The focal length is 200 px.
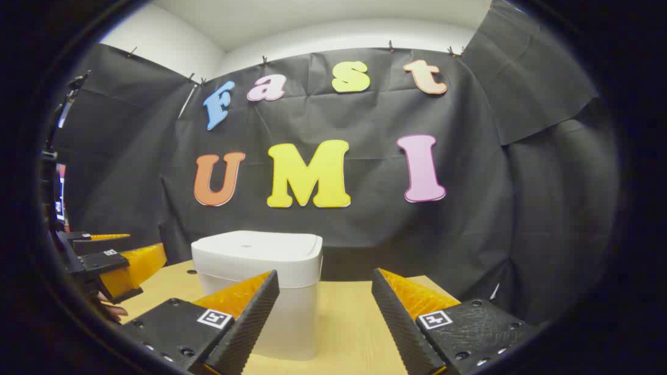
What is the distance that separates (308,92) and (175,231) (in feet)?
3.817

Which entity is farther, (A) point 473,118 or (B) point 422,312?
(A) point 473,118

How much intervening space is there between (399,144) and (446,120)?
0.258 meters

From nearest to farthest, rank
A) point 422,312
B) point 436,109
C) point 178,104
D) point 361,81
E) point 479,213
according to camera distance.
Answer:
1. point 422,312
2. point 479,213
3. point 436,109
4. point 361,81
5. point 178,104

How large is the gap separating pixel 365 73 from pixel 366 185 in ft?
2.183

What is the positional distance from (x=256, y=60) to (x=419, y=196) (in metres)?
1.830

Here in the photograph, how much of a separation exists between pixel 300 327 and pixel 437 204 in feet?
2.186

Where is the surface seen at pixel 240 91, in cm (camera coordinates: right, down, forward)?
(-57.2, -67.2, 95.5)

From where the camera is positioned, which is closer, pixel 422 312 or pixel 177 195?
pixel 422 312

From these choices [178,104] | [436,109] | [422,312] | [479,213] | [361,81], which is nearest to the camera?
[422,312]

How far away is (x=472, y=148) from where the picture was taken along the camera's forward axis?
0.652 m

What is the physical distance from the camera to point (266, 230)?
30.89 inches

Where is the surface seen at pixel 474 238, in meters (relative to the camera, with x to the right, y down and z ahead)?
(0.590, 0.241, 0.623)

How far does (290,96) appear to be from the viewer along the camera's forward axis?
0.887m

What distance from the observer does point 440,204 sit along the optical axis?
2.211 feet

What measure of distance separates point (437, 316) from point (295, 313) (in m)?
0.238

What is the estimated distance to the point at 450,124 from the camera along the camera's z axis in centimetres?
67.2

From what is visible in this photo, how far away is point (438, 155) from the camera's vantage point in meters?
0.687

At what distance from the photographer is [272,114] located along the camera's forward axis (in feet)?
2.858

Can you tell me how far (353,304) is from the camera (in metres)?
0.528

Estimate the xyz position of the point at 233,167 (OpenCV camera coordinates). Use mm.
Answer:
(-485, -113, 851)

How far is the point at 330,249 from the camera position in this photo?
0.735m

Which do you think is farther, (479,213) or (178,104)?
(178,104)
